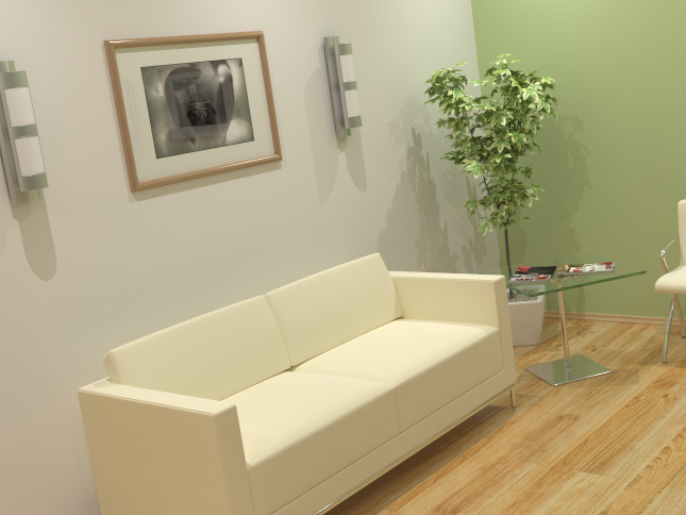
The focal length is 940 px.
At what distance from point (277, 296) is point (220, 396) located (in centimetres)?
64

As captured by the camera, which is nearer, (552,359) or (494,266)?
(552,359)

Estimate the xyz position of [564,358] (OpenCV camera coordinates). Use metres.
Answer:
(1.32, 0.60, 5.57)

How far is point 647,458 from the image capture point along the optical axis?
4.27 meters

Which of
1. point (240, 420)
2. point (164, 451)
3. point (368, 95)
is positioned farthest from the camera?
point (368, 95)

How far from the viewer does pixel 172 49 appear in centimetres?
464

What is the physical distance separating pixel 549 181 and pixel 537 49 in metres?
0.91

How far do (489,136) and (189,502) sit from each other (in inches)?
125

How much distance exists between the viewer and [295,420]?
396 centimetres

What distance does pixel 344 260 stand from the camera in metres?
5.62

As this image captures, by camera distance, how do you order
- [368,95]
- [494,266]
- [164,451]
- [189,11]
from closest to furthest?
[164,451]
[189,11]
[368,95]
[494,266]

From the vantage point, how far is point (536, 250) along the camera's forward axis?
6701mm

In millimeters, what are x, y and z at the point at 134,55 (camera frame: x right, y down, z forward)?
(-970, -942, 4476)

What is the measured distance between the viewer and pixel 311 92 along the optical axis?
212 inches

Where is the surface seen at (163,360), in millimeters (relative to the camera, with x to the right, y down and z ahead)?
(-780, 447, 4181)

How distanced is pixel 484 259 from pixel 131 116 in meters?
3.13

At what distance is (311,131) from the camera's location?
5383mm

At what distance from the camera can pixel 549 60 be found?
20.6 feet

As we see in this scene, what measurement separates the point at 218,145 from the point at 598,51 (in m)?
2.69

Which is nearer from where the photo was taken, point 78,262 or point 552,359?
point 78,262

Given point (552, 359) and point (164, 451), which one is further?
point (552, 359)

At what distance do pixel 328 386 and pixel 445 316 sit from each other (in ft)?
3.67

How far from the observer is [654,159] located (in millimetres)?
5966
